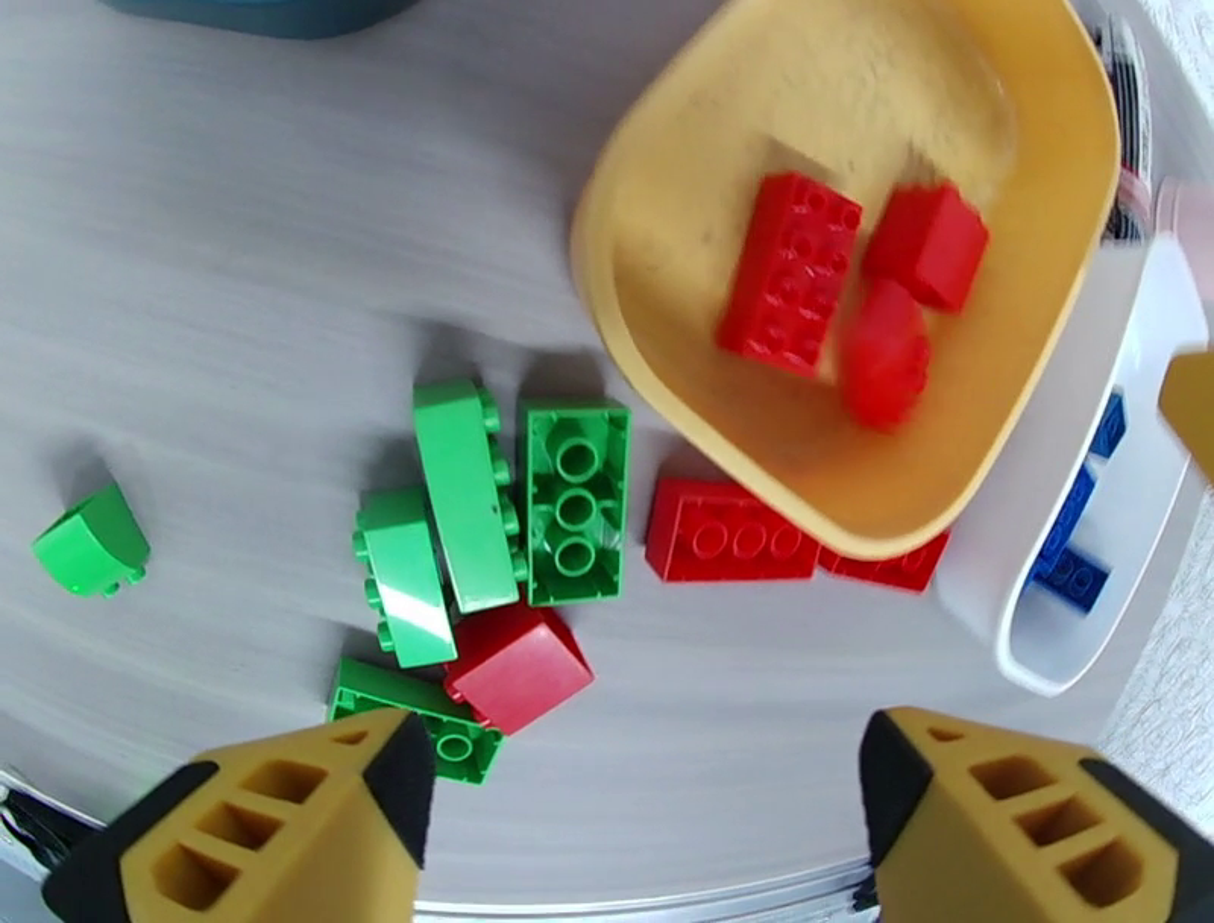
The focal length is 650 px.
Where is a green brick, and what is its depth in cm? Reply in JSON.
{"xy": [575, 444], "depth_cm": 19.7}
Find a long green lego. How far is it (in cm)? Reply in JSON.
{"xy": [457, 421], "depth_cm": 16.9}
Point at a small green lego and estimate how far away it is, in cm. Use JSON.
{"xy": [94, 550], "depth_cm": 14.1}
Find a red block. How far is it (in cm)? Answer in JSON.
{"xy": [713, 533], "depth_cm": 21.6}
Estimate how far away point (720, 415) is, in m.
0.222
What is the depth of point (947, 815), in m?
0.061
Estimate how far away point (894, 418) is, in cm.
22.5
